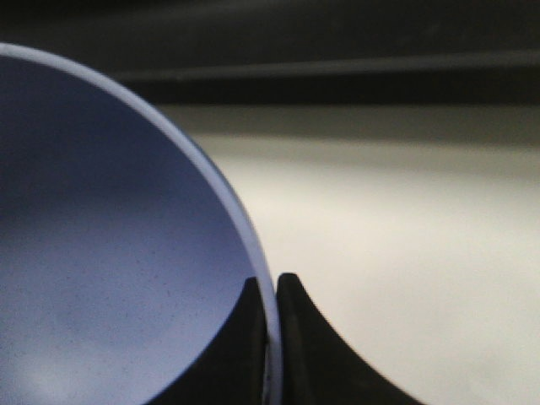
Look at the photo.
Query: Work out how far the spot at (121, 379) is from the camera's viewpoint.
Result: 5.9 inches
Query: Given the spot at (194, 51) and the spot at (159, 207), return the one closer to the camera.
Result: The spot at (159, 207)
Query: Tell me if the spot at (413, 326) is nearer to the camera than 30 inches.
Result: Yes
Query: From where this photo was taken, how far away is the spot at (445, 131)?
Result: 11.3 inches
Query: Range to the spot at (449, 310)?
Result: 12.0 inches
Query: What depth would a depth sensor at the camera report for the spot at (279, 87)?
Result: 10.6 inches
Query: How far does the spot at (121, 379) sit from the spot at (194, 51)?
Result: 9.4 inches
